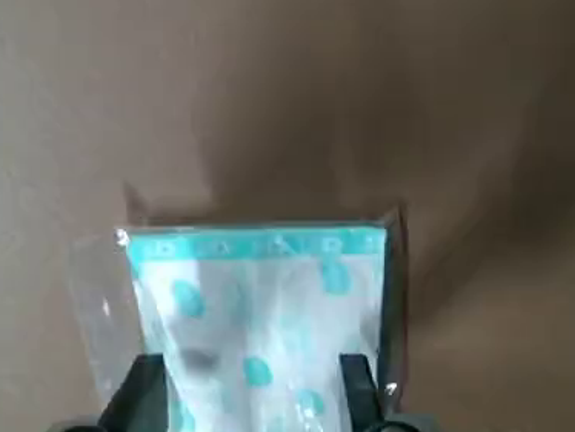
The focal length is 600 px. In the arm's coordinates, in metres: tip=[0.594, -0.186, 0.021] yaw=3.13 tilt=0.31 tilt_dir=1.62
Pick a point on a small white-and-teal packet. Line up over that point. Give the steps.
Small white-and-teal packet: pixel (249, 312)
Where the gripper would land: (256, 354)
Gap right in the picture ≈ -0.002 m
Gap up in the picture ≈ 0.013 m
Picture right, in the arm's axes = (cos(yaw), sin(yaw)) = (cos(3.13), sin(3.13)) = (-1.000, 0.012)
Picture up, in the arm's axes = (-sin(yaw), cos(yaw)) = (-0.012, -1.000)
Move = gap right * picture right + gap up * picture up = -0.002 * (-1.000, 0.012) + 0.013 * (-0.012, -1.000) = (0.002, -0.013) m
Goal = tip + move = (0.594, -0.186) + (0.002, -0.013) = (0.596, -0.199) m
Distance to move = sqrt(0.002^2 + (-0.013)^2) = 0.013 m
Lined up before the move (within 0.02 m)? 0.013 < 0.02, so yes
